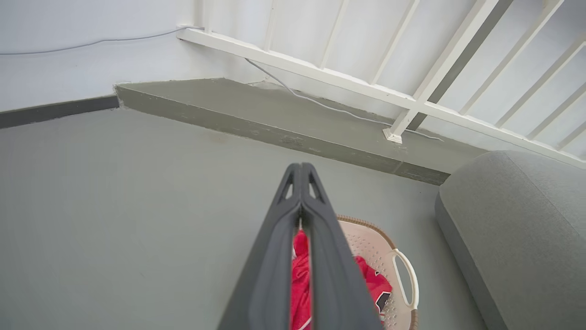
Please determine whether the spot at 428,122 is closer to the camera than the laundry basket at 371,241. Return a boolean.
False
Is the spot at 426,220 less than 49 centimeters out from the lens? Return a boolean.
False
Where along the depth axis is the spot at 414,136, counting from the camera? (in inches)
40.7 inches.
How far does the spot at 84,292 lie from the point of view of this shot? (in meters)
0.377 meters.
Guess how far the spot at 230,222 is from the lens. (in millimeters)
551 millimeters.
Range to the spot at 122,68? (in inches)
25.9 inches.
